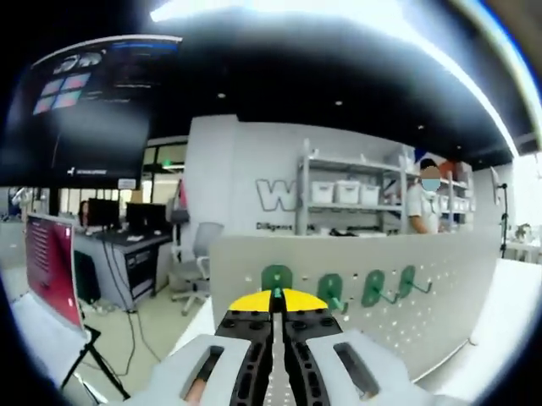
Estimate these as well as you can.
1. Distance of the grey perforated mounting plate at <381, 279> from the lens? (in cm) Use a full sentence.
In camera coordinates, the grey perforated mounting plate at <381, 279> has a depth of 15.5 centimeters.
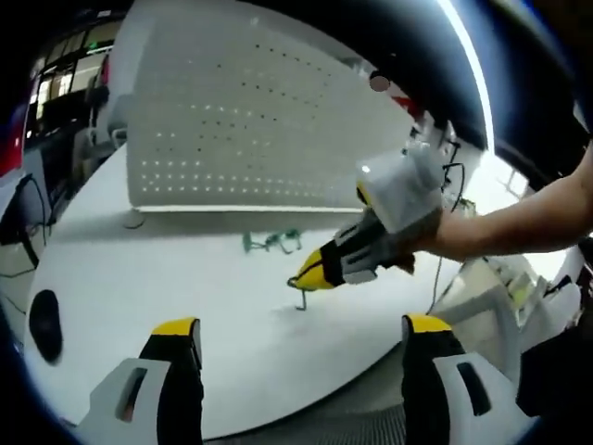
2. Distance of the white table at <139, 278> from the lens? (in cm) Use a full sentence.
In camera coordinates, the white table at <139, 278> has a depth of 19.7 centimeters.
